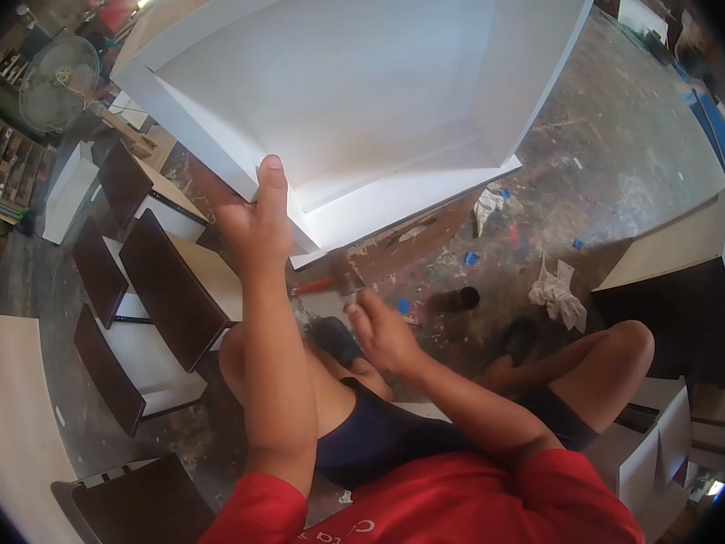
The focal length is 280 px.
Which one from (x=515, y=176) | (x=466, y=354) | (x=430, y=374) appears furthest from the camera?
(x=515, y=176)

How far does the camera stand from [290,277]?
88.1 cm

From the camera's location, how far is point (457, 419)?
0.349m

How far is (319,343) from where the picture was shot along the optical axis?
883 millimetres

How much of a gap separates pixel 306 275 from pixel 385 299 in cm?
26.1

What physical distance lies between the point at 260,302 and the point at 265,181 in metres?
0.121

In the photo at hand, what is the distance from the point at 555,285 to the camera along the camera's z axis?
79.1 centimetres

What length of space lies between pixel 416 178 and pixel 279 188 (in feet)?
0.870

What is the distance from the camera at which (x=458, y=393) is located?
34.8 centimetres

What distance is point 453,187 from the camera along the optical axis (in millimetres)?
411

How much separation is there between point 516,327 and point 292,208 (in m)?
0.748

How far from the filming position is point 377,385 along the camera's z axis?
26.41 inches

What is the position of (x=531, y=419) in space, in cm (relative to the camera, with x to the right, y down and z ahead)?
(25.7, 22.4, 32.3)

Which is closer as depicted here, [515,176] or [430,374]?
[430,374]

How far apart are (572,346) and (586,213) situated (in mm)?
675

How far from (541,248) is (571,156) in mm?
521

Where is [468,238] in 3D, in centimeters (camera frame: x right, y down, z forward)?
(34.7, -10.9, 86.6)

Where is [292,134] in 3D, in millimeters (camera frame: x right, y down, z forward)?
(-112, -222, 402)

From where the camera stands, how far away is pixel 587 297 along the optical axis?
78.3 centimetres

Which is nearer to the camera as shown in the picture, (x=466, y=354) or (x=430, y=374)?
(x=430, y=374)

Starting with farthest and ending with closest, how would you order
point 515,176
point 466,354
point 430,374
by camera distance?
point 515,176 > point 466,354 > point 430,374

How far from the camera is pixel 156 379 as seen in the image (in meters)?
0.676
